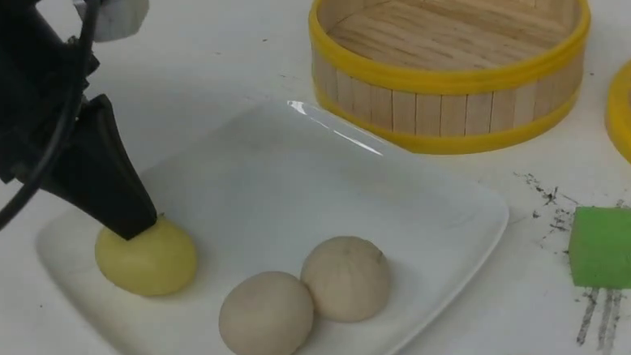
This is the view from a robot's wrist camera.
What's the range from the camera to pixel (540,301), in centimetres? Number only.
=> 42.4
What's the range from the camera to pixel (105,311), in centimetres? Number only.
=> 44.4
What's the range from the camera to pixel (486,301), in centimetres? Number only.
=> 42.7
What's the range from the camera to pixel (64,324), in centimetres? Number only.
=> 44.4
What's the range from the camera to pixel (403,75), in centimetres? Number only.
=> 52.1
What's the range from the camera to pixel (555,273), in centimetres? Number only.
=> 44.0
